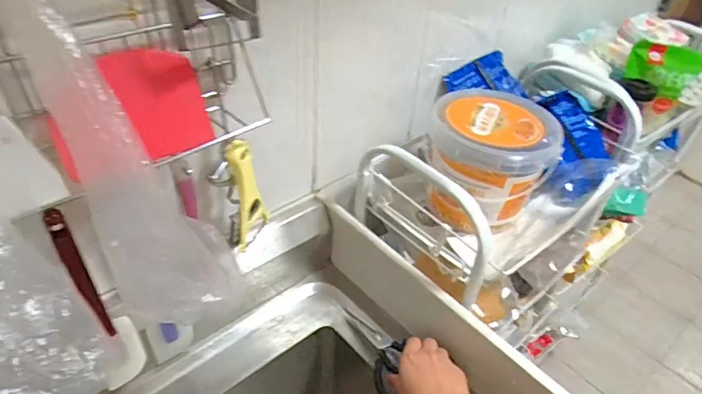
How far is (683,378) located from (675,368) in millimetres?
34

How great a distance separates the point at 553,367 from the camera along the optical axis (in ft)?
4.787

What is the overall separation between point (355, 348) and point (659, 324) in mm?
1440

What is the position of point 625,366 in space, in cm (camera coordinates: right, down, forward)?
(87.0, 53.6, 148.9)

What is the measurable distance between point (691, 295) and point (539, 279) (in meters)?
1.384

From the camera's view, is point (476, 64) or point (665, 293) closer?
point (476, 64)

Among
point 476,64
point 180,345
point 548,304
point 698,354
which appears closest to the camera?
point 180,345

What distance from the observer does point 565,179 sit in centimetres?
67.7

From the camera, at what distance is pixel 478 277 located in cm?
57.5

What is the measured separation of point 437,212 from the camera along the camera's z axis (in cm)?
70.0

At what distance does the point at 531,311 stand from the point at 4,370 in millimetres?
970

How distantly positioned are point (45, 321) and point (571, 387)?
1527 mm

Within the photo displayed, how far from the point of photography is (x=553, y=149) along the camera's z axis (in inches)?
24.74

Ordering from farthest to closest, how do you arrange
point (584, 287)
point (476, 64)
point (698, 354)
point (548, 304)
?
point (698, 354), point (584, 287), point (548, 304), point (476, 64)

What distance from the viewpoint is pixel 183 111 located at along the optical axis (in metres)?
0.436

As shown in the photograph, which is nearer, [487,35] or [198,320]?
[198,320]

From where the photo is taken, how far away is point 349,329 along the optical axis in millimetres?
668

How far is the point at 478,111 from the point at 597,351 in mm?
1207

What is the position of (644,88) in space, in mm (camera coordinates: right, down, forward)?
(480, -178, 770)

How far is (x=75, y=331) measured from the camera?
0.269 meters

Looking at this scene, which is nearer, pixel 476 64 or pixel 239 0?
pixel 239 0

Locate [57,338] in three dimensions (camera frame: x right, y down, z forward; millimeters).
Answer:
(-163, 78, 261)

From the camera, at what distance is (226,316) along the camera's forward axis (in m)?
0.652
